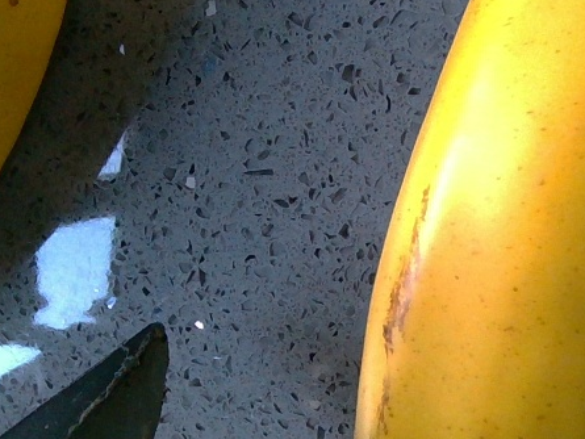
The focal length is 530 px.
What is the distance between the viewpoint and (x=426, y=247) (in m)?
0.070

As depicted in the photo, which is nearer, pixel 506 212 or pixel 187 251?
pixel 506 212

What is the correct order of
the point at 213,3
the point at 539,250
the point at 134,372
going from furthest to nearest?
the point at 213,3 > the point at 134,372 > the point at 539,250

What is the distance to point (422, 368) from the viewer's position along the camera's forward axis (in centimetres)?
7.0

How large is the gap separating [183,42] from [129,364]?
0.216 ft

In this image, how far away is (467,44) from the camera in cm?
7.0

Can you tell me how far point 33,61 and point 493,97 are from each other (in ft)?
0.301

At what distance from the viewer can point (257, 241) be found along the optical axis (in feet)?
0.373

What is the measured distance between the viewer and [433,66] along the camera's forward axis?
0.099 m

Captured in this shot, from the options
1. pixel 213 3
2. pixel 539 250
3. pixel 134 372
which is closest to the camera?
pixel 539 250

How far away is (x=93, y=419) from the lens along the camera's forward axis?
7.6cm

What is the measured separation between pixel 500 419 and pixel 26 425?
0.209 feet

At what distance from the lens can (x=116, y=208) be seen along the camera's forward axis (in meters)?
0.122

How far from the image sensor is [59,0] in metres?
0.110

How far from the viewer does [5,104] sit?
0.363 feet

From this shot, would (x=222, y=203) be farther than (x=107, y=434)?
Yes

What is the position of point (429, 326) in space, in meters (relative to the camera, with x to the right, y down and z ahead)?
(0.018, 0.014, 0.069)

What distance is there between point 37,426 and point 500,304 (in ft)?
0.209

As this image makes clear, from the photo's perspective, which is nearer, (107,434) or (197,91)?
(107,434)

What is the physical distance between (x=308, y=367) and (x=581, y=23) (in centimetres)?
8.4

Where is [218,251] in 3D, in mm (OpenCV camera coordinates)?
(-16, 7, 117)

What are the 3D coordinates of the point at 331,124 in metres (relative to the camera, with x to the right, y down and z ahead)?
(0.008, -0.019, 0.106)

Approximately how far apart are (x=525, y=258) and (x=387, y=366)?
25mm
